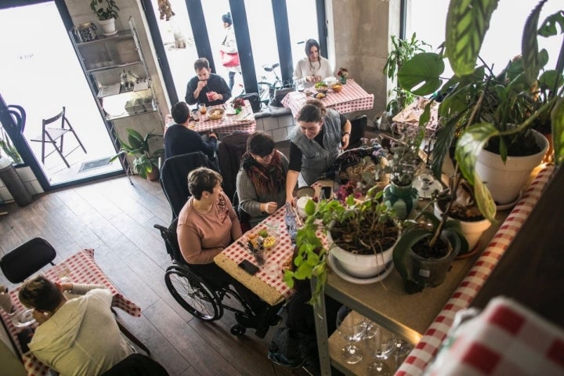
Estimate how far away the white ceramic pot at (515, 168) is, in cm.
125.5
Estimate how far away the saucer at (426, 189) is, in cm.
149.9
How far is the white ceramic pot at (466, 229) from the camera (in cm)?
115.7
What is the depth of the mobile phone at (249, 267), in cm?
243.0
